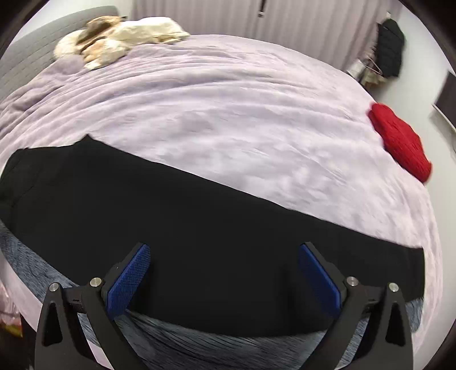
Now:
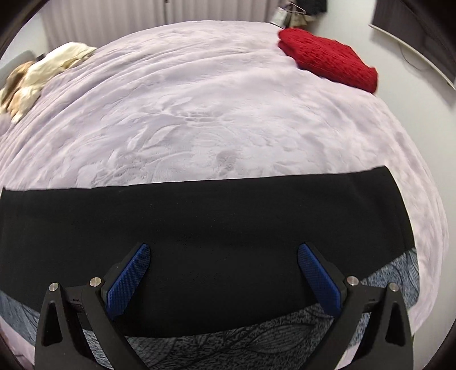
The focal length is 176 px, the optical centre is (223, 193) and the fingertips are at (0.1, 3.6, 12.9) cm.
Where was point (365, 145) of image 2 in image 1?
[412, 229]
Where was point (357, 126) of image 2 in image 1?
[411, 213]
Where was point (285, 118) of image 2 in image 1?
[378, 197]
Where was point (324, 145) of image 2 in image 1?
[395, 224]
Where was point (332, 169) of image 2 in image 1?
[397, 242]
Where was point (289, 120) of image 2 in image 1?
[380, 199]
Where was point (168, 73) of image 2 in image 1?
[307, 116]
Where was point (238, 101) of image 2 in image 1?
[356, 172]
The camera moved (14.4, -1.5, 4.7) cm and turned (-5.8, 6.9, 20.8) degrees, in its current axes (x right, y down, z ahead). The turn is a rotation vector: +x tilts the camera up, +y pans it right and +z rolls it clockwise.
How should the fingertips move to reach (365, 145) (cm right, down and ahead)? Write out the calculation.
In image 1: (412, 229)
Lens distortion: too large to triangulate
Depth ≈ 16.2 cm
Right of the camera ≈ 18.1 cm
Down from the camera ≈ -6.0 cm
Offset = (right, down, depth) - fingertips = (18.1, -6.0, 16.2) - (0.1, 3.6, 12.9) = (18.0, -9.6, 3.3) cm
Between the fingers? no
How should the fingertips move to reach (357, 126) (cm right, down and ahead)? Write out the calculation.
In image 1: (411, 213)
Lens distortion: too large to triangulate
Depth ≈ 18.1 cm
Right of the camera ≈ 19.1 cm
Down from the camera ≈ -9.5 cm
Offset = (right, down, depth) - fingertips = (19.1, -9.5, 18.1) - (0.1, 3.6, 12.9) = (19.0, -13.1, 5.2) cm
Between the fingers? no
